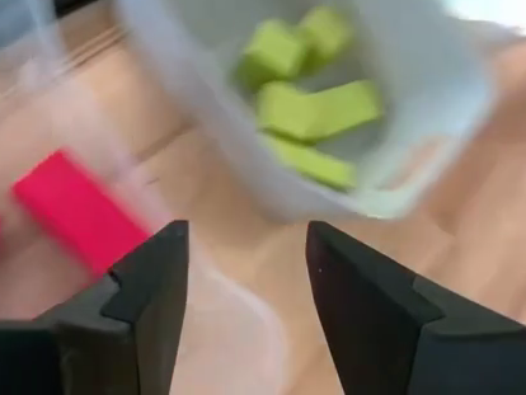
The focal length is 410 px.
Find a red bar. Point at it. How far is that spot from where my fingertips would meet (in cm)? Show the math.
Where the fingertips would meet: at (255, 242), depth: about 11.0 cm
Red bar: at (74, 207), depth: about 18.2 cm
Forward = object depth - fingertip depth = 18.2 - 11.0 = 7.2 cm
Right of the fingertips: about -7.3 cm
Down from the fingertips: about -0.2 cm
Distance = sqrt(forward^2 + right^2 + down^2) = sqrt(7.2^2 + (-7.3)^2 + (-0.2)^2) = 10.3 cm
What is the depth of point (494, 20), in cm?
26.8
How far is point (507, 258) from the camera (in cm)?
32.3
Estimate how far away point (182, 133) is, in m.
0.247
